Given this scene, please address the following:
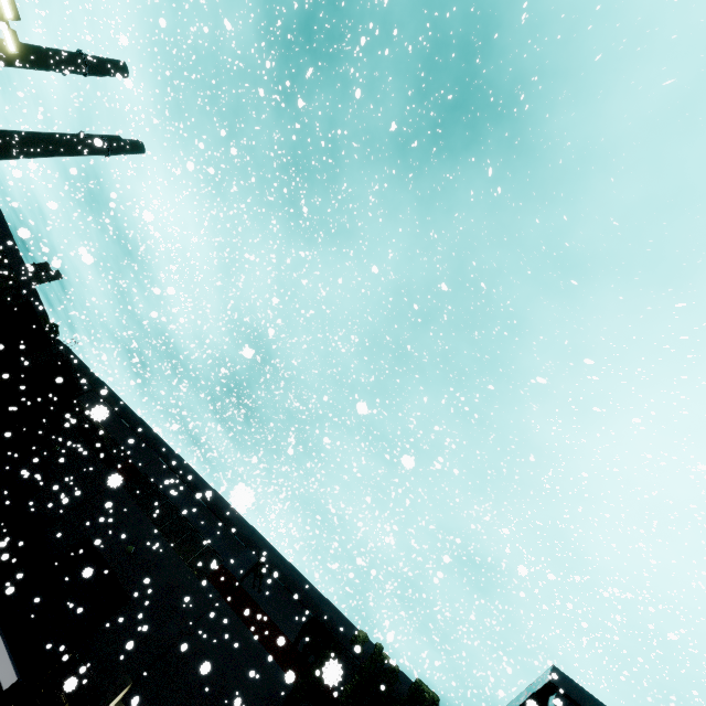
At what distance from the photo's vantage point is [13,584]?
18.4 meters

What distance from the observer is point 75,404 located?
2950cm

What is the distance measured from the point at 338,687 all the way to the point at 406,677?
3182 mm

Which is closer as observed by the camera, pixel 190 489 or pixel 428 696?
pixel 428 696

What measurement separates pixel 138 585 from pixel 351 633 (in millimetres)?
11531

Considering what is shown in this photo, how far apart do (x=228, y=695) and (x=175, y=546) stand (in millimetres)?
8042

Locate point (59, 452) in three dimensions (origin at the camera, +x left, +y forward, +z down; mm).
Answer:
(21055, 25281, 7150)

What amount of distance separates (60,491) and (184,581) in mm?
11082

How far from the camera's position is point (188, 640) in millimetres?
17062

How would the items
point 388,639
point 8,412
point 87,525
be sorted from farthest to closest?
point 87,525 > point 8,412 > point 388,639

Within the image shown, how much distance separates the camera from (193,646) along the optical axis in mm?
16859

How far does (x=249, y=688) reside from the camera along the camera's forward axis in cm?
1581

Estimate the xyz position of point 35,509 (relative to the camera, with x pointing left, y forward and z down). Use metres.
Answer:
(19.56, 21.77, 9.62)

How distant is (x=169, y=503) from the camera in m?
22.9

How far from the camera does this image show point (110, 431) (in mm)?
27219

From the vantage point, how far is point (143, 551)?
20.3 meters

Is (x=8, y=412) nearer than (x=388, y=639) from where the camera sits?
No

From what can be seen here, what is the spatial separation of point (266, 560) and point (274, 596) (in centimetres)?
184

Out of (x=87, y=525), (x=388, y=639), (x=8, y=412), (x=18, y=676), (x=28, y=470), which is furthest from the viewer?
(x=28, y=470)

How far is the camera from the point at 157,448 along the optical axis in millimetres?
26031

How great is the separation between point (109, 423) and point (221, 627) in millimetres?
18268

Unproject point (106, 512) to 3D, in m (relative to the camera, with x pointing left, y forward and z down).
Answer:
(15.33, 21.95, 9.91)

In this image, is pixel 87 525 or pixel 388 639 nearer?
pixel 388 639
